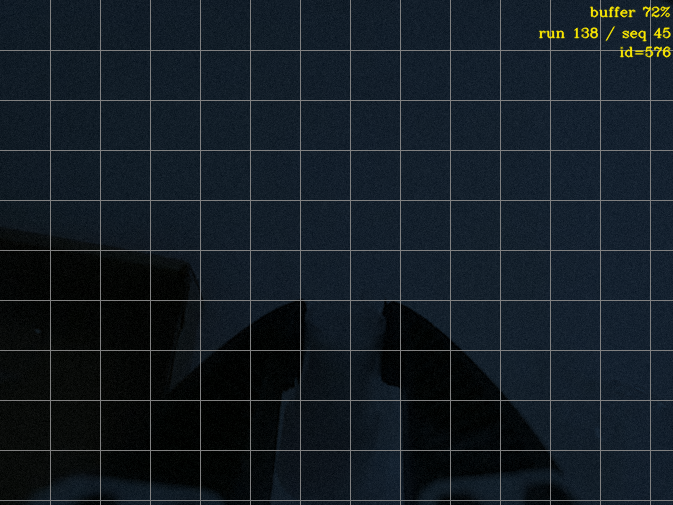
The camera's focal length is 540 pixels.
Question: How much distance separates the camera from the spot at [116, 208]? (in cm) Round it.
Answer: 25 cm

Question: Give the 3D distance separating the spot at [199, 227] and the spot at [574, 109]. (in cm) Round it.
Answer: 22 cm

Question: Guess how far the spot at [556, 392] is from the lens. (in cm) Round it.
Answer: 25 cm

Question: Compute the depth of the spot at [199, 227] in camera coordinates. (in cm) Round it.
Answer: 25 cm

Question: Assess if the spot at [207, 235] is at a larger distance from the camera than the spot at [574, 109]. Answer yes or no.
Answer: No

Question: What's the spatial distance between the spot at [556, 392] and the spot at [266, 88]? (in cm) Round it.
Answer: 21 cm

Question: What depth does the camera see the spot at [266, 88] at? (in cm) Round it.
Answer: 29 cm

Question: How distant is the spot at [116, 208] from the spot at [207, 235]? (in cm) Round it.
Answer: 4 cm

